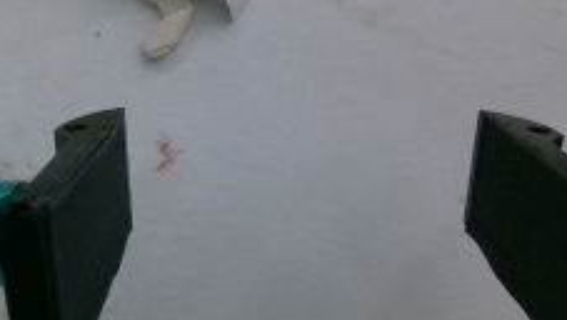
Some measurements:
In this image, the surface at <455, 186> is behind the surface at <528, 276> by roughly 7 centimetres.
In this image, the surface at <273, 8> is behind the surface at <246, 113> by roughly 3 centimetres.
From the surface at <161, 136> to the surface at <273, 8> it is 7 centimetres.
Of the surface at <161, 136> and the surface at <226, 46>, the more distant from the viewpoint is the surface at <226, 46>.
